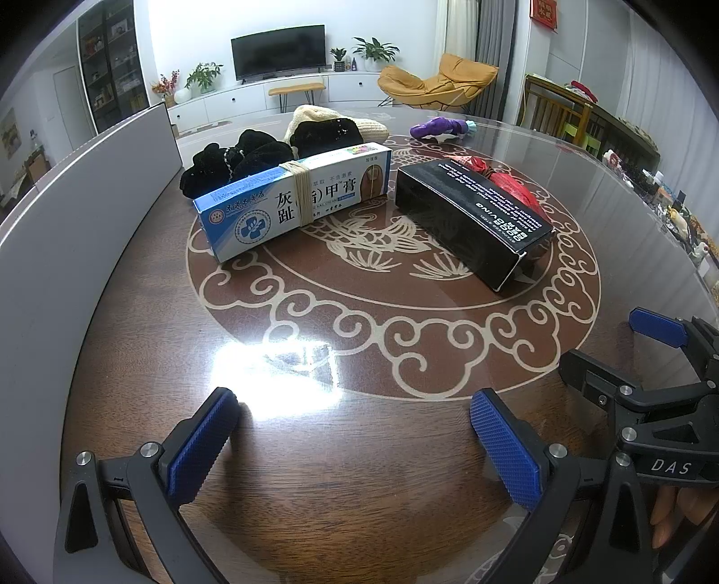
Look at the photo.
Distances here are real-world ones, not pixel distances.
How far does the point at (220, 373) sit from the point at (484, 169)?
25.8 centimeters.
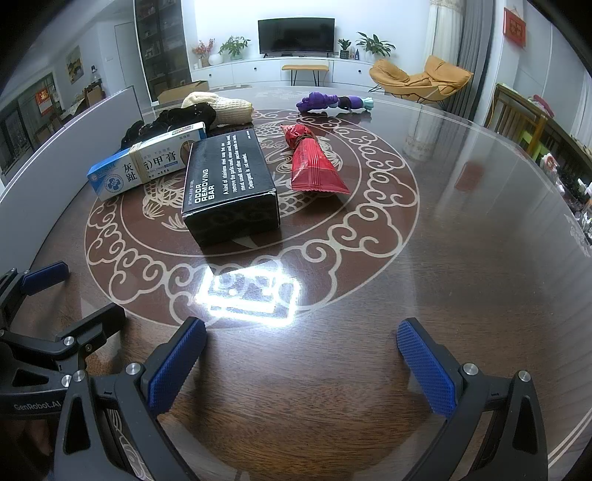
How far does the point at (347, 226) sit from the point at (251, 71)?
287.1 centimeters.
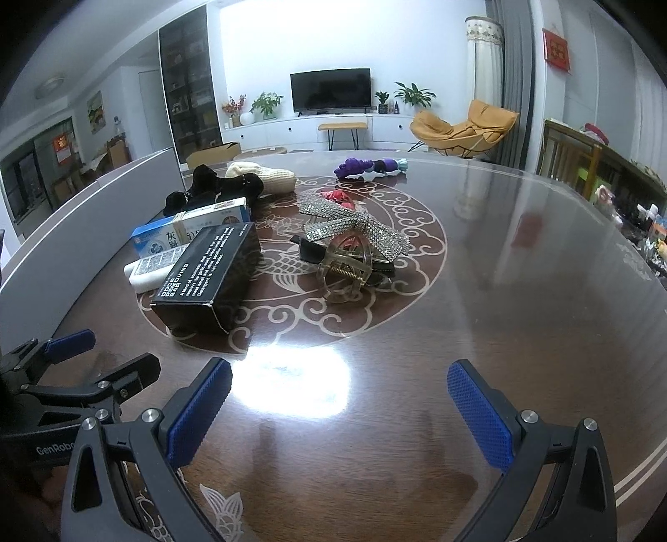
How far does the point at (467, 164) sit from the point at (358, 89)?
250.3 centimeters.
